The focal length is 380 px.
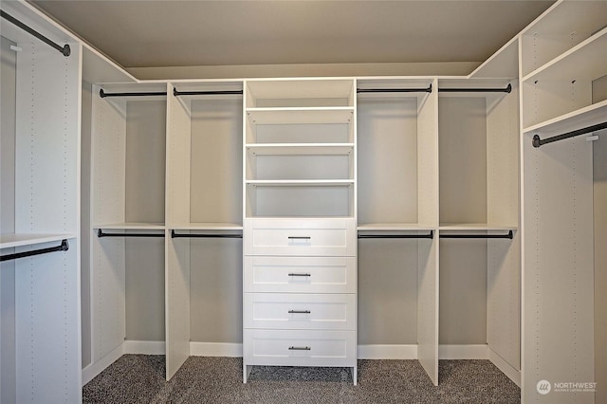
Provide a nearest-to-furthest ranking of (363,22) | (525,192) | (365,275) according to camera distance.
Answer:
1. (525,192)
2. (363,22)
3. (365,275)

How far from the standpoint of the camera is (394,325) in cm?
299

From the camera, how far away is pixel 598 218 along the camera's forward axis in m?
1.98

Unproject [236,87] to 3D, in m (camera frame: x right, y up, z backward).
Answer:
(-0.48, 0.82, -2.72)

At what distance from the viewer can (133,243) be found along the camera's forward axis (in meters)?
3.06

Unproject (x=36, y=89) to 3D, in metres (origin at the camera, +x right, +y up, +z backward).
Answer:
(-1.44, 0.61, -2.04)

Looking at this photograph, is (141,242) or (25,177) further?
(141,242)

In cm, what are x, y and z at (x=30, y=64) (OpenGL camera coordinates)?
(-147, 74, -204)

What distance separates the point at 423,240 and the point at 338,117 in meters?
1.10

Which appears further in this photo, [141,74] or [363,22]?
[141,74]

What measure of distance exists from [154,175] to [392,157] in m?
1.92

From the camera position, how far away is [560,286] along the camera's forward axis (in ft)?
6.48

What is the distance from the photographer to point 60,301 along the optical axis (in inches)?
78.5

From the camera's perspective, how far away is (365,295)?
9.85 ft

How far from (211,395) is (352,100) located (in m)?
2.15

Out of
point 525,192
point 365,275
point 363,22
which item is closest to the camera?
point 525,192

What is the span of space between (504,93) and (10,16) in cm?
294

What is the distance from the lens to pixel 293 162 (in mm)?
3047

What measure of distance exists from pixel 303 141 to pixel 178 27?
1188mm

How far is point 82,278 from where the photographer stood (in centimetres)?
260

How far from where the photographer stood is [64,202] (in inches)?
79.1

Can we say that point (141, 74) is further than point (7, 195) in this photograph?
Yes

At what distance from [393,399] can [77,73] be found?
263 cm
